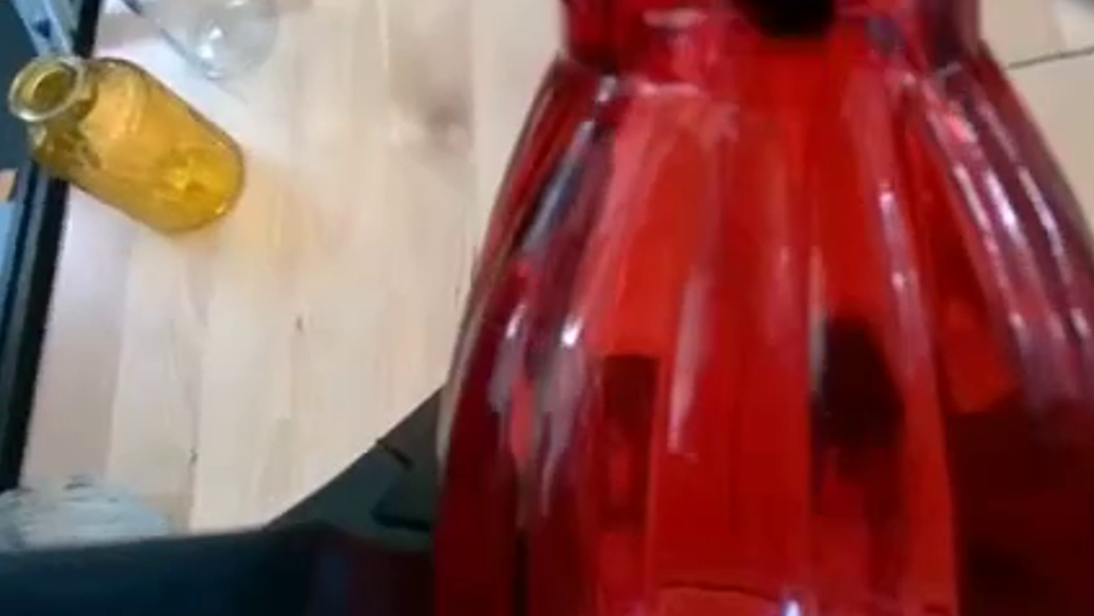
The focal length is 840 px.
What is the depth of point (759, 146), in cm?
6.3
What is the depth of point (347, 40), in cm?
47.3
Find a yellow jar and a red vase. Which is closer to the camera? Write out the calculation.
Yellow jar: at (125, 141), depth ≈ 38.3 cm
Red vase: at (797, 503), depth ≈ 6.3 cm
Comparison: 6.3 < 38.3
Answer: red vase
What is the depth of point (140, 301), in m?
0.436
